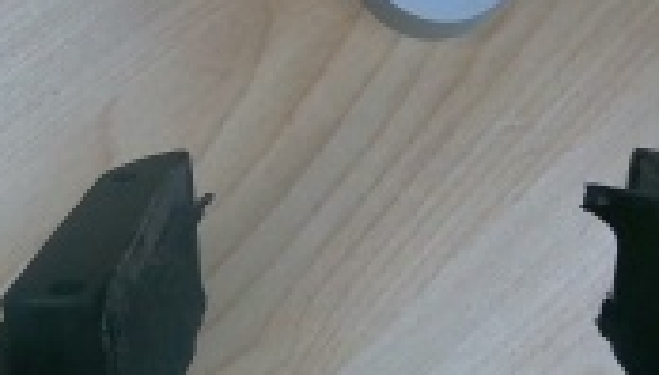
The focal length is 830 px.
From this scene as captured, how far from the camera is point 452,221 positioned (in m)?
0.21

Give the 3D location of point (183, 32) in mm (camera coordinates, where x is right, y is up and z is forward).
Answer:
(-36, 39, 211)

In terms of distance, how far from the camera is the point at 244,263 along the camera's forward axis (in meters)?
0.20

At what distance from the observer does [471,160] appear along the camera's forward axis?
215 millimetres

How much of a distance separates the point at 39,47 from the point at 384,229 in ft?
0.31

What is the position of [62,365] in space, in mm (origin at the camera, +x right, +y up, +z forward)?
(-25, -17, 78)

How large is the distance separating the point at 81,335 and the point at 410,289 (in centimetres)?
13.7

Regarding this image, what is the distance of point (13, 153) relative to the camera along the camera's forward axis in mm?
200

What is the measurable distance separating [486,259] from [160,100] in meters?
0.09

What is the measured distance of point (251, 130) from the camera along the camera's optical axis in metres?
0.21

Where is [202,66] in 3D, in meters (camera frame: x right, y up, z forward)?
(-0.032, 0.030, 0.210)

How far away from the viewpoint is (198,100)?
8.20 inches

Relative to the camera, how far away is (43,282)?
0.264ft

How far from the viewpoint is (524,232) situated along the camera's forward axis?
0.21 metres

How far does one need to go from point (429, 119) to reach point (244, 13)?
0.180ft

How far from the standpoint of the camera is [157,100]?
20.7 centimetres
